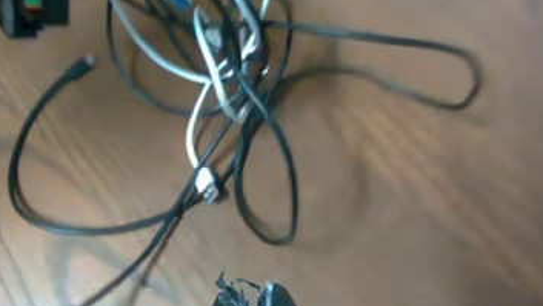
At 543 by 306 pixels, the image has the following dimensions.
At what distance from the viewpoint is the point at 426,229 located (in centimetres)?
38.7

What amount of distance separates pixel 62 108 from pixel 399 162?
289mm

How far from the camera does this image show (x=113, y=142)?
1.349 ft

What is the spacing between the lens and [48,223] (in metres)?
0.379

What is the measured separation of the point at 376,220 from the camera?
0.389 meters

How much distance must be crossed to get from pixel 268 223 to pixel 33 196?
19.0 cm

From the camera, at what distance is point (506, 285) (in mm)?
371

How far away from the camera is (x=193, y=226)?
0.383 metres

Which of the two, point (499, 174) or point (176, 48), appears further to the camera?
point (176, 48)

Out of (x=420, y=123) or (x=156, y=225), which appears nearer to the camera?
(x=156, y=225)

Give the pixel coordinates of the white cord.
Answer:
[217,77]

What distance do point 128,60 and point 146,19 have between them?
4.9 cm

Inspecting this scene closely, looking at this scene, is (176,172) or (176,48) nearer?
(176,172)

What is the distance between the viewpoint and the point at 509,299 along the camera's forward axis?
367 mm

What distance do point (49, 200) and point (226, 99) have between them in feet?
0.539

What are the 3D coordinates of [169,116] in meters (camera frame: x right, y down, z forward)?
(-0.088, -0.032, 0.424)

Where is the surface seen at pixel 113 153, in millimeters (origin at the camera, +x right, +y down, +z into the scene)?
(-132, 0, 407)

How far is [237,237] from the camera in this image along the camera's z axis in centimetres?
38.0
